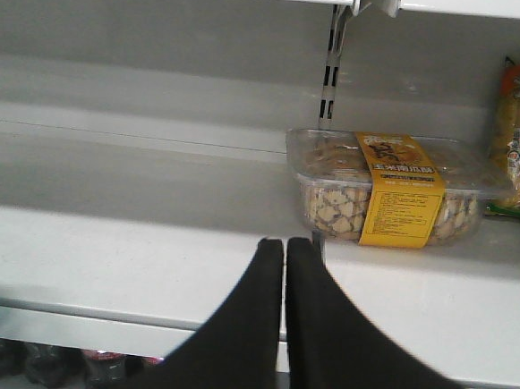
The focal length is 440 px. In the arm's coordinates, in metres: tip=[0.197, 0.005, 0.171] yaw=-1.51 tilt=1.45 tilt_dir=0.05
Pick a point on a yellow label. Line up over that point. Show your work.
Yellow label: at (392, 188)
Going straight down, the gripper lands: below the picture
Error right in the picture ≈ 0.127 m
Error up in the picture ≈ 0.290 m
Picture right, in the arm's axes = (cos(yaw), sin(yaw)) = (cos(-1.51), sin(-1.51)) = (0.061, -0.998)
Picture up, in the arm's axes = (-sin(yaw), cos(yaw)) = (0.998, 0.061)
Move = error right · picture right + error up · picture up = 0.127 · (0.061, -0.998) + 0.290 · (0.998, 0.061) = (0.297, -0.109) m
Goal = tip + move = (0.197, 0.005) + (0.297, -0.109) = (0.494, -0.104) m
Distance to move = √(0.297² + (-0.109)²) = 0.316 m
Lined up already (within 0.02 m)? 0.316 ≥ 0.02, so no
